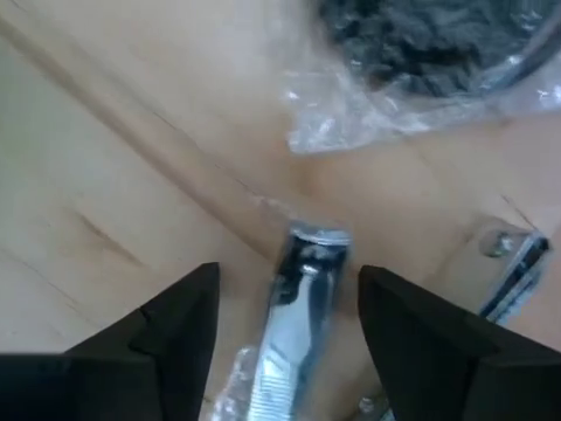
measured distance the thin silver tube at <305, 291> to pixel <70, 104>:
8.2 centimetres
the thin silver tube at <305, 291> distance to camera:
10.6 centimetres
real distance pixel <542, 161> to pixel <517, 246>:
2.6 centimetres
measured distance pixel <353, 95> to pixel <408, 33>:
1.9 centimetres
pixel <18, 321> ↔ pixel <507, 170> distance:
14.6 centimetres
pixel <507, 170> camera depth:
10.8 centimetres
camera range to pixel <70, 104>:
9.8 centimetres
